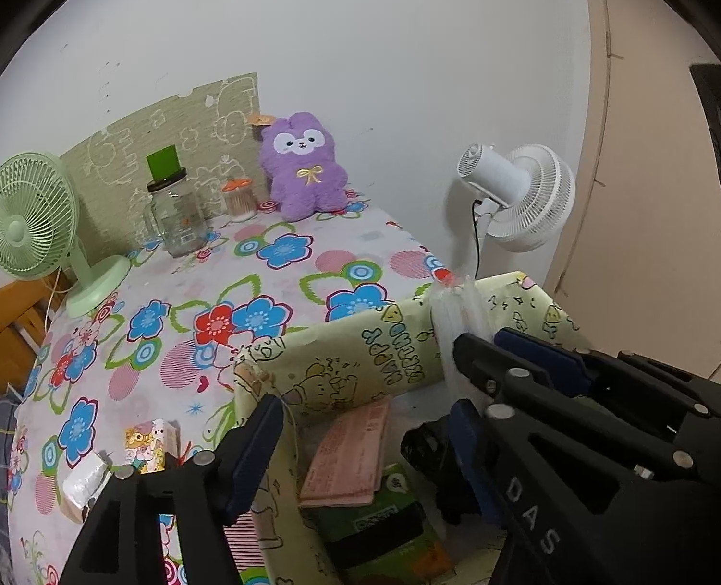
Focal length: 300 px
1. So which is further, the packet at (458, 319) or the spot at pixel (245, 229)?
The spot at pixel (245, 229).
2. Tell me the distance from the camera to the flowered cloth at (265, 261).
Around 394 millimetres.
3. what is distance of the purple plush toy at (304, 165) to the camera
Around 459 millimetres.
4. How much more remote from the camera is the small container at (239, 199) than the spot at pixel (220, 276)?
Around 109 millimetres.
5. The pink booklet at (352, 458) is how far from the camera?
Around 131 millimetres.
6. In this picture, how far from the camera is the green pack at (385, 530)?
Around 109 millimetres.
